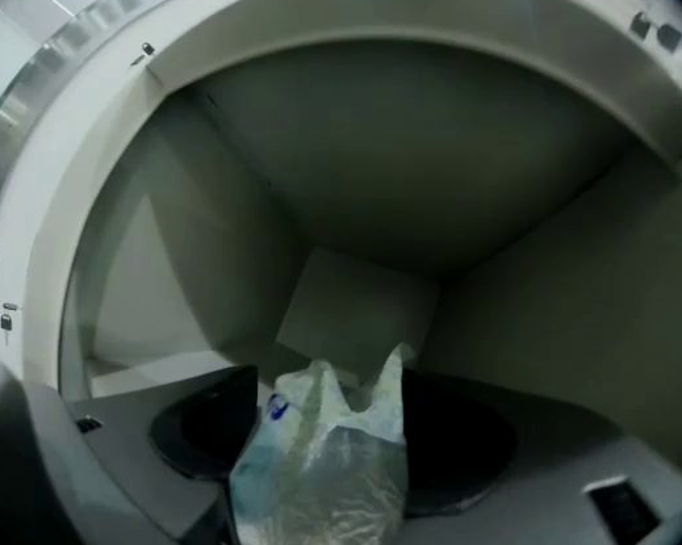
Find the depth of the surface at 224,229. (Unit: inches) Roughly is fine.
~8 inches.
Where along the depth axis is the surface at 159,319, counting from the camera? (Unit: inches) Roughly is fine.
~6 inches.
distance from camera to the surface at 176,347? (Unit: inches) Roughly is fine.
~7 inches.
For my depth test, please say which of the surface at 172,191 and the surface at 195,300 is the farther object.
The surface at 195,300.
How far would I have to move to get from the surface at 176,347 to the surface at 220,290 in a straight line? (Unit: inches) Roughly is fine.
~3 inches.
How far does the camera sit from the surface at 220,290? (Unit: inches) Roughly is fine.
~9 inches.
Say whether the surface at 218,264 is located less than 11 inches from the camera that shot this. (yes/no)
Yes.
